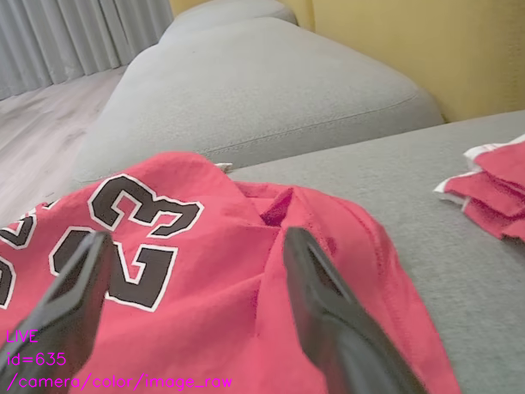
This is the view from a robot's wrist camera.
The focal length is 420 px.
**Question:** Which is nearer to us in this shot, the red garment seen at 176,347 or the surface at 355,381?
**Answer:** surface at 355,381

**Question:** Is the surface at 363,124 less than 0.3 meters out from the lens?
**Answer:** nope

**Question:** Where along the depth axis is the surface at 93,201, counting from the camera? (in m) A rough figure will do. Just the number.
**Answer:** 0.28

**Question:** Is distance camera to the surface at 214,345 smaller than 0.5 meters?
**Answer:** yep

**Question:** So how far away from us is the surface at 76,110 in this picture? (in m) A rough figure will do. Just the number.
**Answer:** 2.43

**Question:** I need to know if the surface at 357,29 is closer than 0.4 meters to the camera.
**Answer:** nope

